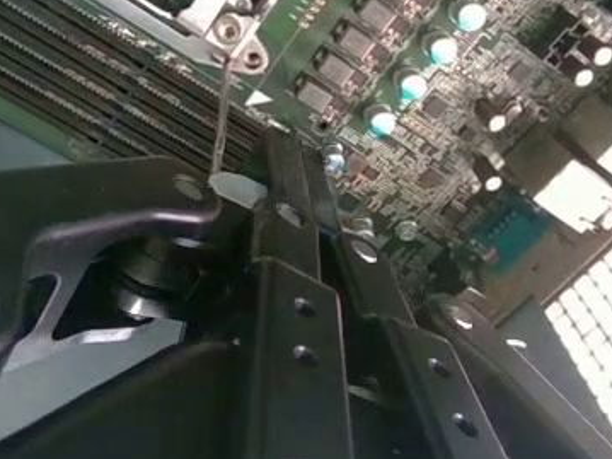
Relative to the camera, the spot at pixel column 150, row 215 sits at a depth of 0.099 m.
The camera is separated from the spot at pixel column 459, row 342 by 0.115 m.
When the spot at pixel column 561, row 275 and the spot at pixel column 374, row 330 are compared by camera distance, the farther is the spot at pixel column 561, row 275.
